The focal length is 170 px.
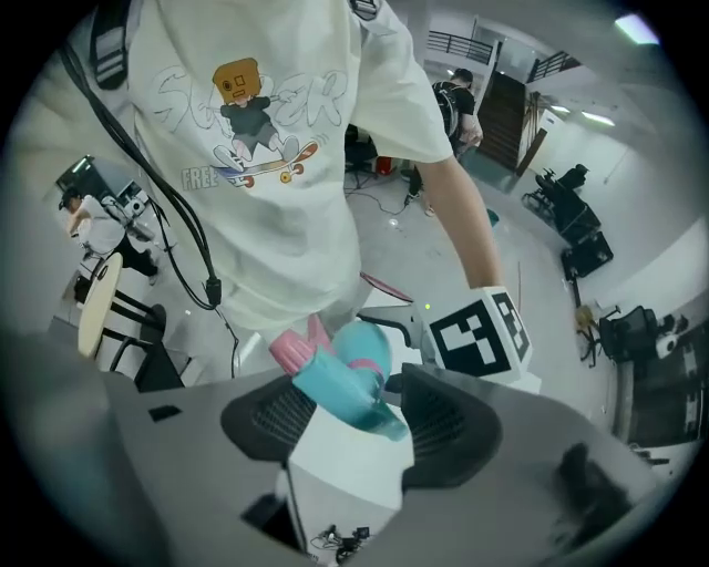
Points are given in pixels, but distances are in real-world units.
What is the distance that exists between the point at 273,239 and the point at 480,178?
145.66 inches

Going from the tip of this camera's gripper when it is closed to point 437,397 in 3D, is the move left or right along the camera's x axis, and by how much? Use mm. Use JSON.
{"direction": "right", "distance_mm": 45}

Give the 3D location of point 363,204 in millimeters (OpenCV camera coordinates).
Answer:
(72, -1036, 2024)

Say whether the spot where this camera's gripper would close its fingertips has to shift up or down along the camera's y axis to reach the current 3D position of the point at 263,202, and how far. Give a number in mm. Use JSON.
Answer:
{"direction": "up", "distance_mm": 148}

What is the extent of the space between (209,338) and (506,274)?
10.778 ft

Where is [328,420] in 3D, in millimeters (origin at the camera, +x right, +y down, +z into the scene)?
(-85, 386, 396)

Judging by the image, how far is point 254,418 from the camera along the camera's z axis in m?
0.049

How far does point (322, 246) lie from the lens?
279 mm

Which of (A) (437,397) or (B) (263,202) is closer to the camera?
(A) (437,397)

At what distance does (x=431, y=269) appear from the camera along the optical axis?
64.62 inches

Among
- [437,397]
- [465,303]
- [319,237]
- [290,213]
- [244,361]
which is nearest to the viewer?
[437,397]

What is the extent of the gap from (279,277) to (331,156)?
7.96 inches

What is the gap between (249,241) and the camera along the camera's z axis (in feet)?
0.664

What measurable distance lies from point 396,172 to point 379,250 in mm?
1733

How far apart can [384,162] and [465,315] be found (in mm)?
2719

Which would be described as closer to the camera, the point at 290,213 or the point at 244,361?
the point at 290,213

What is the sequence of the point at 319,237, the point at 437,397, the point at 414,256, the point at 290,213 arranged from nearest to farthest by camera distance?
the point at 437,397 → the point at 290,213 → the point at 319,237 → the point at 414,256

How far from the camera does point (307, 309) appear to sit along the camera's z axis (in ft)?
1.245

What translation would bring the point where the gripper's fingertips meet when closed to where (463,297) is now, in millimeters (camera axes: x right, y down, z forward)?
(83, -44, 3)

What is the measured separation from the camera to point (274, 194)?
171 millimetres

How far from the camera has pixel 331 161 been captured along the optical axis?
0.671 ft

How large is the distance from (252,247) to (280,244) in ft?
0.136

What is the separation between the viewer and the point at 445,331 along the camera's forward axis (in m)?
0.120

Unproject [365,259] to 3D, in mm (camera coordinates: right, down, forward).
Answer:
(67, -251, 1654)

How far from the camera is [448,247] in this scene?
1790 millimetres

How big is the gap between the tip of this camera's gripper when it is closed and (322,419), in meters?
0.450

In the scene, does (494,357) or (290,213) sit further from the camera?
(290,213)
